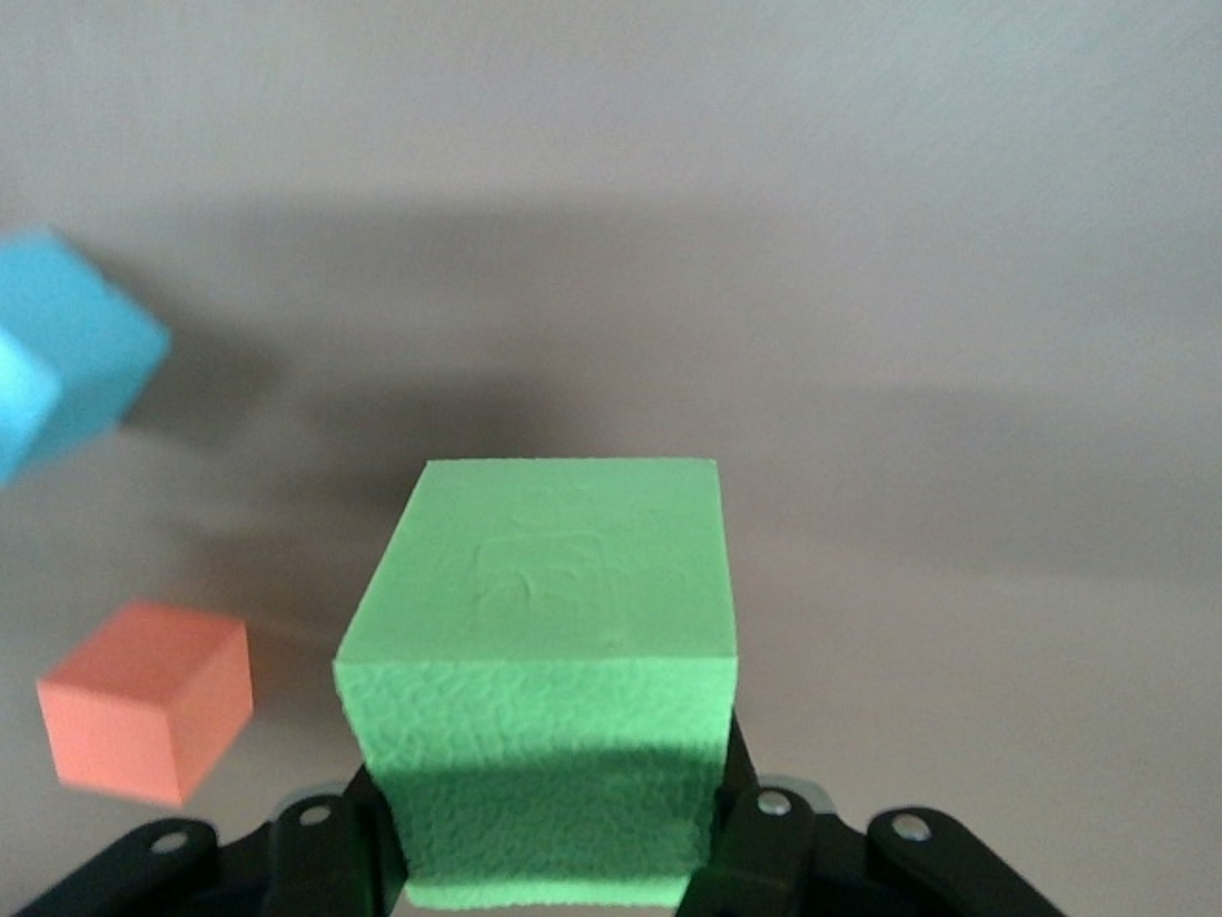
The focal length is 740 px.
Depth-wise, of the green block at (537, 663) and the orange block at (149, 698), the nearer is the green block.
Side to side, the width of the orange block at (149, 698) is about 9.3 centimetres.
